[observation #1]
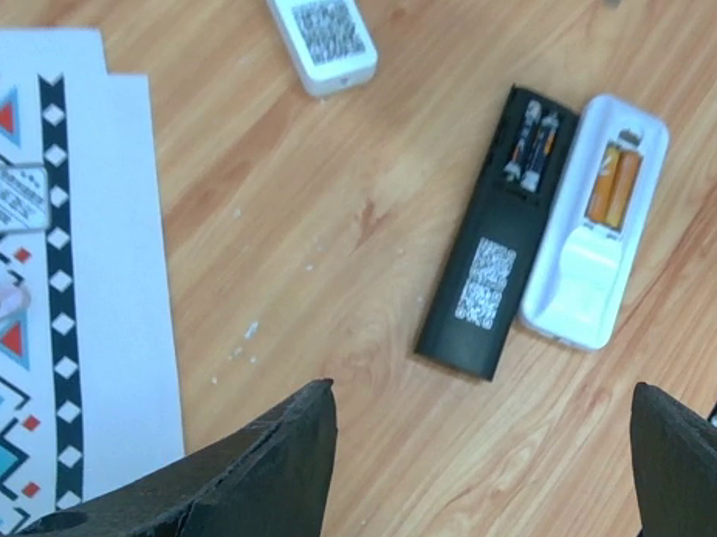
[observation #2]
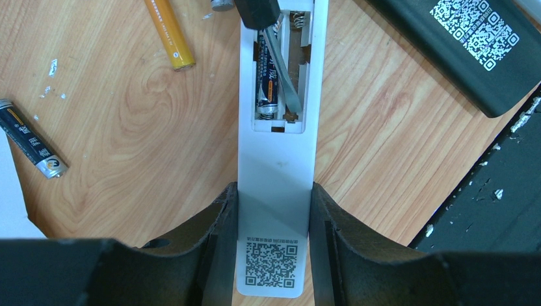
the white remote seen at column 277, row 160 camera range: 126 mm
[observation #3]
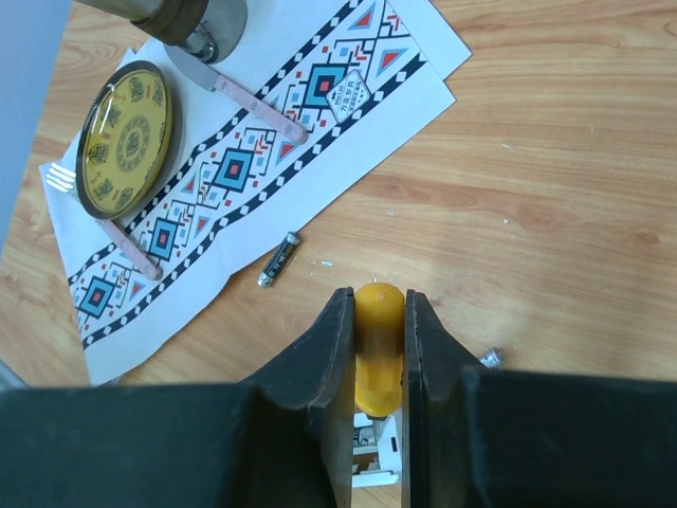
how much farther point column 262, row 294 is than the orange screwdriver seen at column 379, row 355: 190 mm
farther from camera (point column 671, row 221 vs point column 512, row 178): Point column 512, row 178
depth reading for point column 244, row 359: 320 mm
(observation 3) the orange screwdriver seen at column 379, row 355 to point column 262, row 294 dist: 201 mm
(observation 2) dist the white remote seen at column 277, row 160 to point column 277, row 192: 15 mm
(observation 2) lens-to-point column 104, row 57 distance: 136 mm
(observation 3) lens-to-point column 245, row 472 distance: 42 mm
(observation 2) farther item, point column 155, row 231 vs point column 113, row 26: Point column 155, row 231
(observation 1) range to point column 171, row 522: 77 mm
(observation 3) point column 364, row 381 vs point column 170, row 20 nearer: Point column 364, row 381
